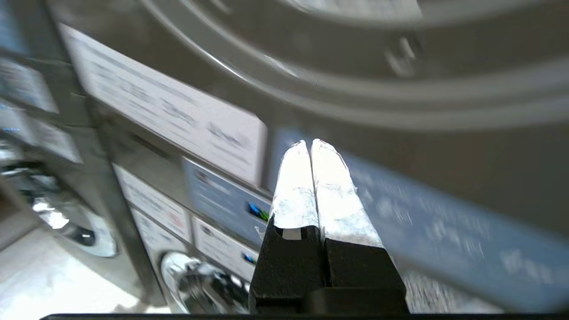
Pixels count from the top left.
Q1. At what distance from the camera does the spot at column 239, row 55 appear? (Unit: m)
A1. 0.256 m

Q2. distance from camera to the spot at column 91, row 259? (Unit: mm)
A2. 1102 mm

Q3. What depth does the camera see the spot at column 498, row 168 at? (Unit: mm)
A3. 205 mm

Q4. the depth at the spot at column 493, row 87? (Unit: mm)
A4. 189 mm

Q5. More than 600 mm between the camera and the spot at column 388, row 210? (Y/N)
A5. N

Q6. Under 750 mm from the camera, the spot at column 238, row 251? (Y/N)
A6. Y

